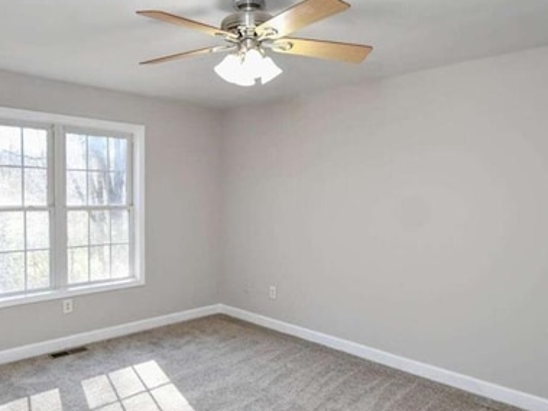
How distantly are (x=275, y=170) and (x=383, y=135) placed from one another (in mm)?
1226

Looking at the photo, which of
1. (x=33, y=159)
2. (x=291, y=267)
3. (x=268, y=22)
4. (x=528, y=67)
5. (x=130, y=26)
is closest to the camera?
(x=268, y=22)

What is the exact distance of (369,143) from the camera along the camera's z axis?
12.5 feet

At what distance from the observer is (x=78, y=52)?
9.70 feet

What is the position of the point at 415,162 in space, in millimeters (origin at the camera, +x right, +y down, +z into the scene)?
(1103, -338, 3567)

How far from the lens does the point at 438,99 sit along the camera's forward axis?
3417 mm

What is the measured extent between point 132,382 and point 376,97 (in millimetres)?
2945

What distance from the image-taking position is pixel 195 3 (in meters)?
2.18

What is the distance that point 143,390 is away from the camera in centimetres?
311

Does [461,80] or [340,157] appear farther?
[340,157]

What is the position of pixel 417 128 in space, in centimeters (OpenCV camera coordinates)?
(111, -61, 355)

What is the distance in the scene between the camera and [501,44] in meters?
2.89

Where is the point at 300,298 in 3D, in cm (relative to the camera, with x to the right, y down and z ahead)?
(24, 91, 438)

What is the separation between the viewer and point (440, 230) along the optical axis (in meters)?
3.46

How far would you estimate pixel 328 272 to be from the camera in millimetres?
4151

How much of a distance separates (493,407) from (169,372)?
228 cm

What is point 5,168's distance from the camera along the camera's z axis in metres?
3.50

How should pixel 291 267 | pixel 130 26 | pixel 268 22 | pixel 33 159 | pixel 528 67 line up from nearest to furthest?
pixel 268 22, pixel 130 26, pixel 528 67, pixel 33 159, pixel 291 267

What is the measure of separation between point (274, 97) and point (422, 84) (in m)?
1.48

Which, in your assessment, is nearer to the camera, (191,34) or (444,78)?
(191,34)

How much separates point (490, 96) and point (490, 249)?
107cm

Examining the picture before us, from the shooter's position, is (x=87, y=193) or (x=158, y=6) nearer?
(x=158, y=6)

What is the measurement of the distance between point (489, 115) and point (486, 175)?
1.39ft
